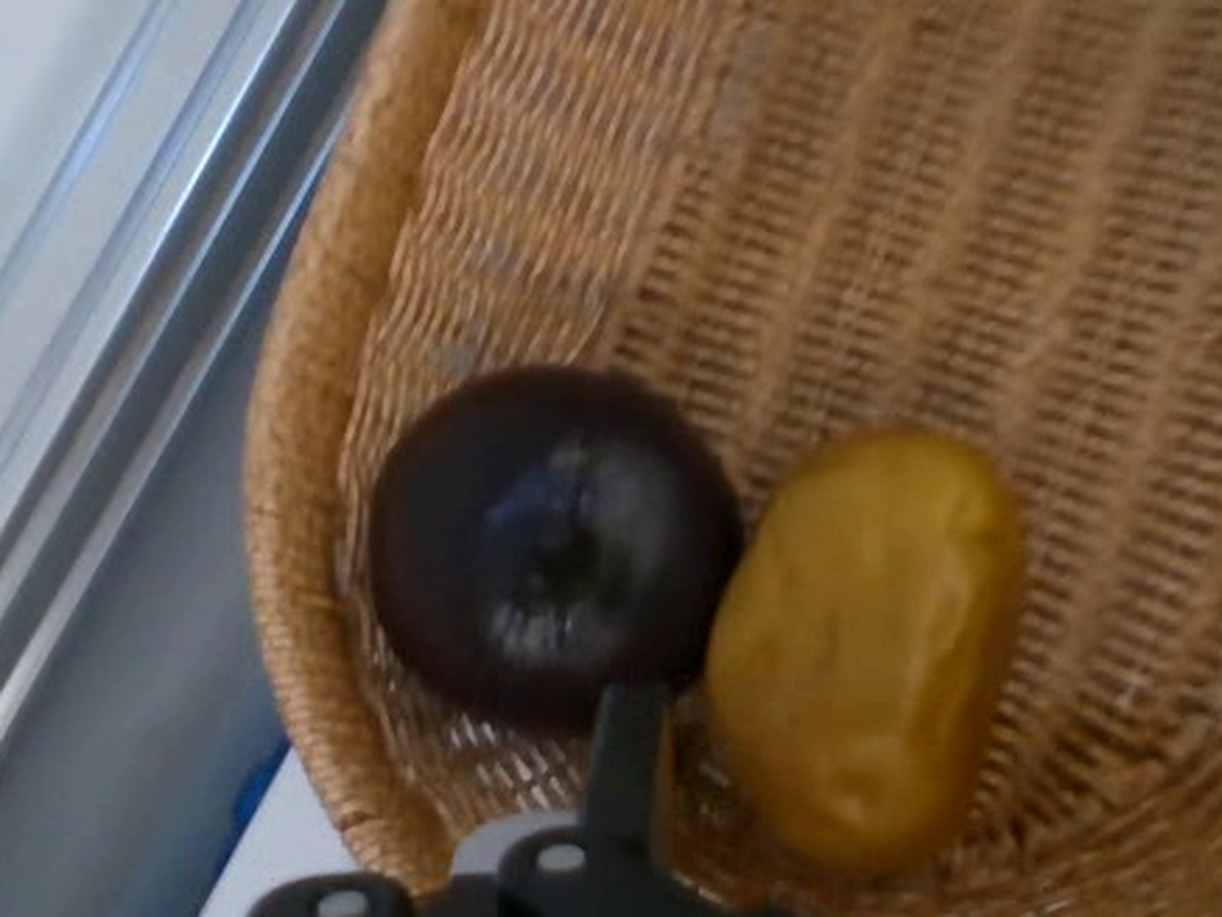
Query: width of the potato? A rough figure will do. Tell me briefly.
Result: I'd say 6 centimeters.
Query: What's the range from the camera to the purple vegetable? A rough figure will do. Tell me briefly.
Result: It's 34 centimeters away.
Query: How wide is the purple vegetable from the gripper's point of view? A rough figure will do. Tell me briefly.
Result: Roughly 8 centimeters.
Query: Give an estimate of the overall length of the potato. A rough figure will do. Tell me briefly.
Result: Looks like 9 centimeters.
